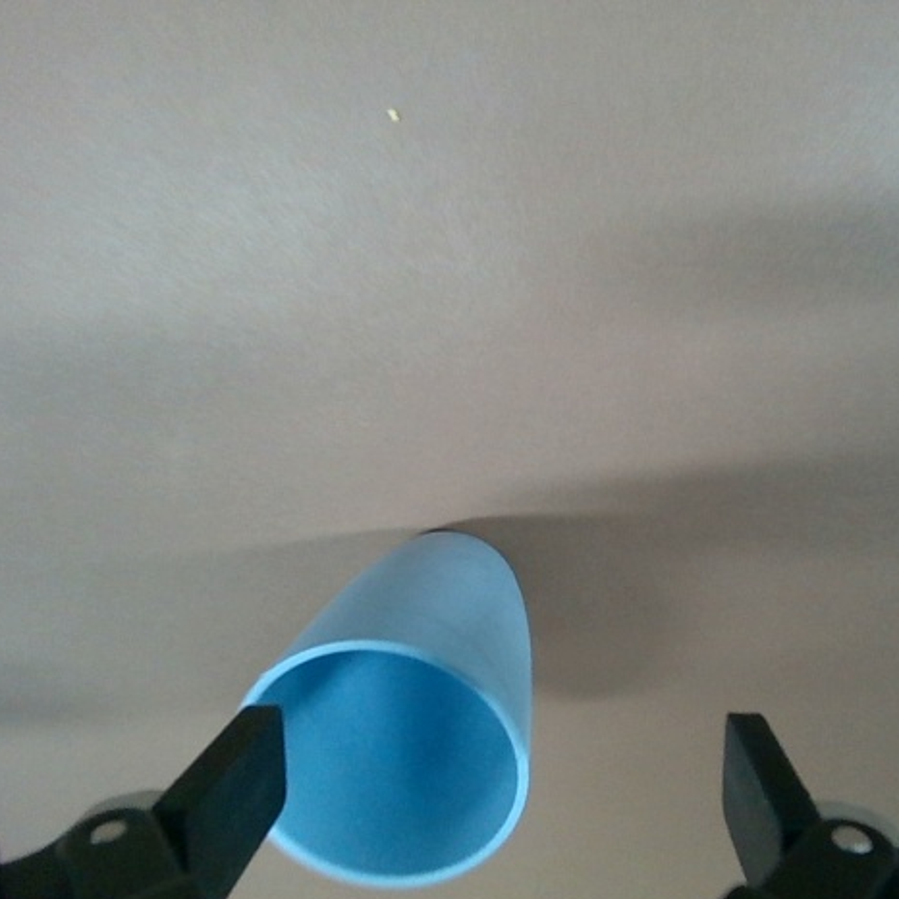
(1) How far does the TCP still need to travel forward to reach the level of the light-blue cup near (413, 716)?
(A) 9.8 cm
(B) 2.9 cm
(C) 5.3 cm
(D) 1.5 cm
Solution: (A) 9.8 cm
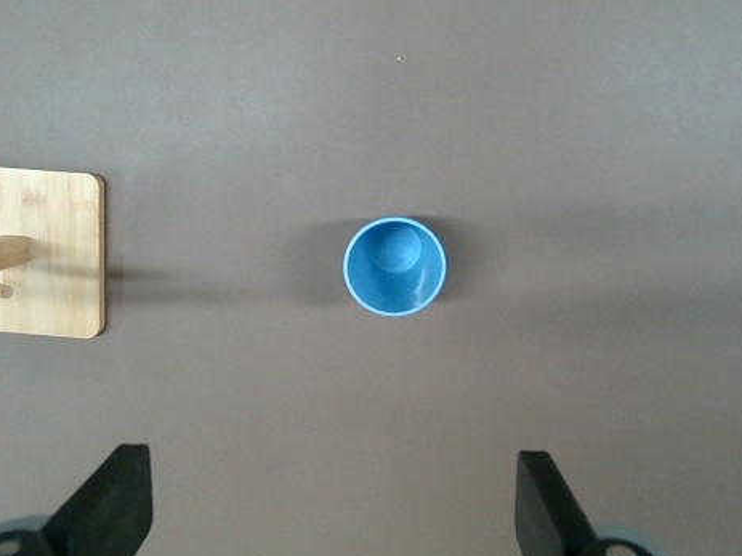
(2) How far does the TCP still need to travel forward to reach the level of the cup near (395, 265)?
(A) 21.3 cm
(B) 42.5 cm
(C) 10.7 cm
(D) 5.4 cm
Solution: (B) 42.5 cm
